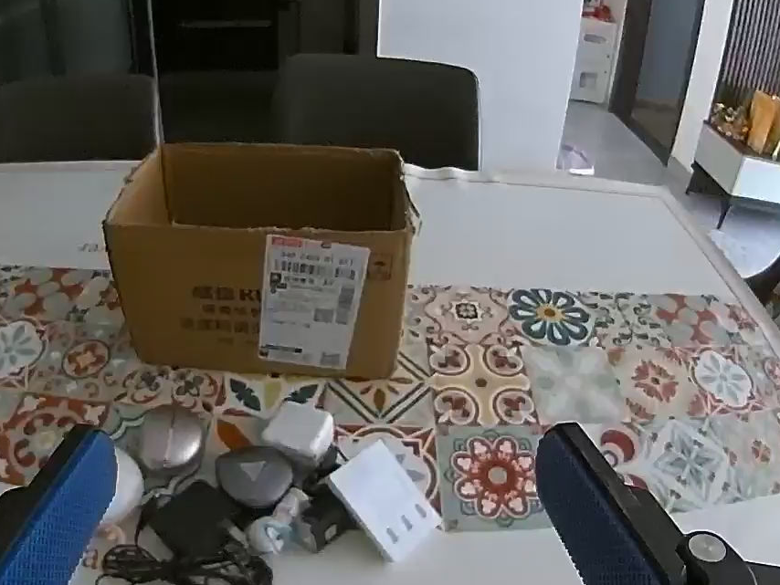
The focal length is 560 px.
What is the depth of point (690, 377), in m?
0.486
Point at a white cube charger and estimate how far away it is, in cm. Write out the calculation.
Location: (300, 428)
Edge pixels: (273, 416), (331, 445)
Size in the image = sqrt((331 - 273)^2 + (445 - 416)^2) = 65 px
Real size ≈ 5.0 cm
Depth = focal length * real size / size in the image = 560 * 5.0 / 65 = 43.1 cm
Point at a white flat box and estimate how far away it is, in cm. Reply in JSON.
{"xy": [384, 509], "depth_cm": 35.9}
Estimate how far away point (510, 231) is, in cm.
70.7
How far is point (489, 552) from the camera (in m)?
0.356
